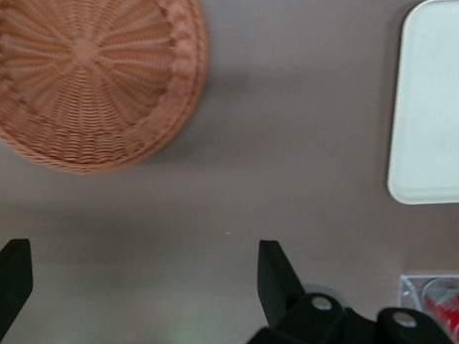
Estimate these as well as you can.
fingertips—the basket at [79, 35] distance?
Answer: About 37 centimetres.
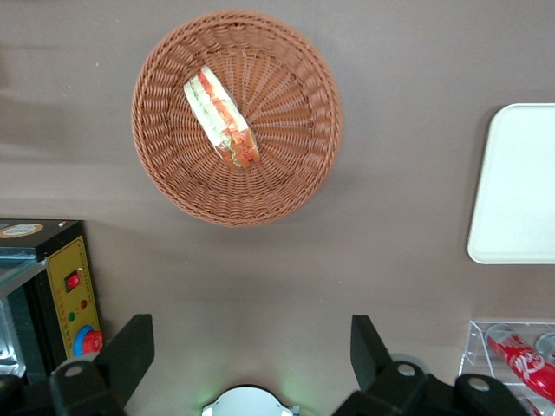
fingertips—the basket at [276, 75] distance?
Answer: About 41 centimetres.
